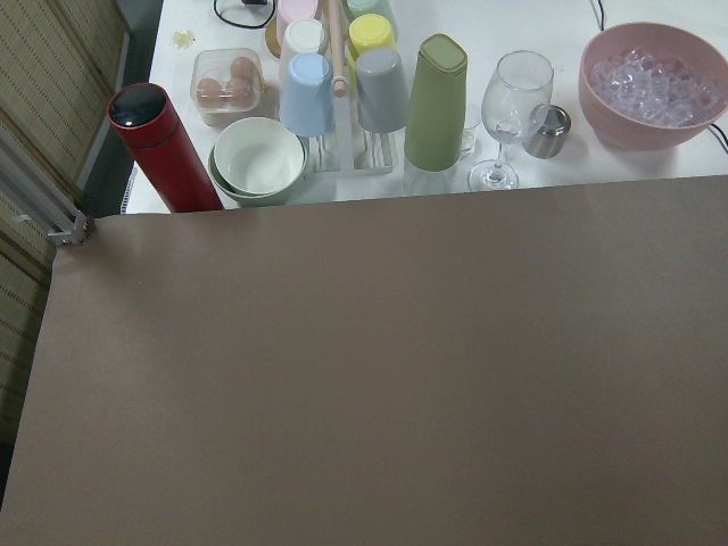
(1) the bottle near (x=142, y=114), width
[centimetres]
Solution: 6.0 cm
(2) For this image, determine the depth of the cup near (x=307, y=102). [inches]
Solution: 25.6 in
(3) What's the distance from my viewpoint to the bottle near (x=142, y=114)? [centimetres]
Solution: 54.2 cm
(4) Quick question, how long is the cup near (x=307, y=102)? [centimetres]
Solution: 10.0 cm
